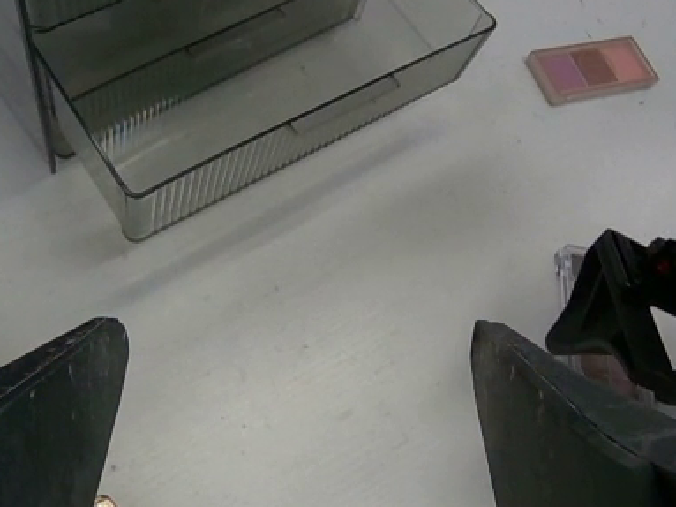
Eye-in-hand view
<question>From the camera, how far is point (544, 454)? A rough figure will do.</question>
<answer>10 centimeters.</answer>
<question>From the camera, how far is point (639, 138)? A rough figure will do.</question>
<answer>54 centimeters.</answer>
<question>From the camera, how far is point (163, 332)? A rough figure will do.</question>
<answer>38 centimeters.</answer>
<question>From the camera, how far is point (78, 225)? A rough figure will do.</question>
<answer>39 centimeters.</answer>
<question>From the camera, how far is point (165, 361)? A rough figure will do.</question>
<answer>37 centimeters.</answer>
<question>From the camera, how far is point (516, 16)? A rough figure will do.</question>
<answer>57 centimeters.</answer>
